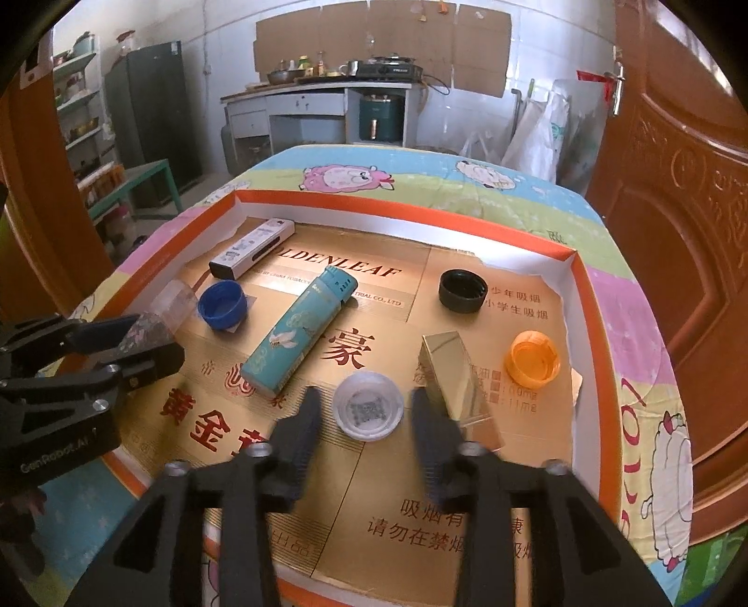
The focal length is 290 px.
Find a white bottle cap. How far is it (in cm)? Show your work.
Pixel: (367, 401)
Endpoints: (343, 430), (392, 381)
Size in the image = √((392 - 343)² + (430 - 381)²) = 69 px
Physical size ≈ 3.0 cm
Depth = focal length × physical size / size in the image = 290 × 3.0 / 69 = 12.6 cm
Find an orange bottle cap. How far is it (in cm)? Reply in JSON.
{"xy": [531, 361], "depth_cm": 13.3}
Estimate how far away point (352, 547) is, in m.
0.089
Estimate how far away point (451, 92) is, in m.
1.332
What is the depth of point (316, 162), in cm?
37.9
